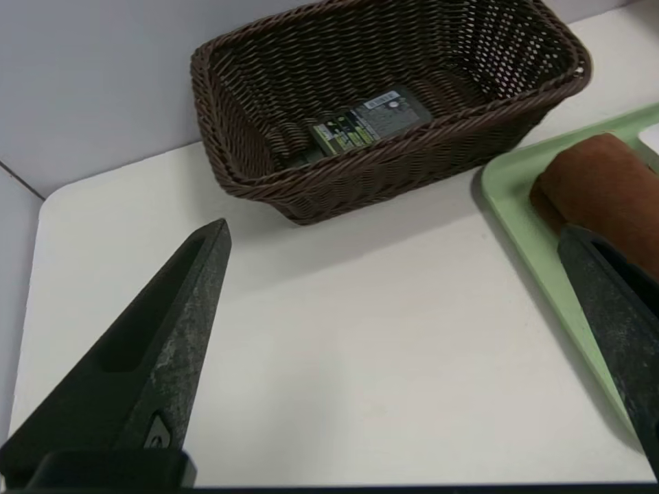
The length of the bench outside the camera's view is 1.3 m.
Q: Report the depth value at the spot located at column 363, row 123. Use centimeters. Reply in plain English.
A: Roughly 39.7 cm from the viewpoint.
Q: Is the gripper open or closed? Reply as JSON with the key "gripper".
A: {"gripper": "open"}
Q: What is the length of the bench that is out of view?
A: The bench is 1.3 m long.
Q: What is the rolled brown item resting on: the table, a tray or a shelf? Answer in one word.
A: Tray
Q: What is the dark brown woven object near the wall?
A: It is a wicker-style basket.
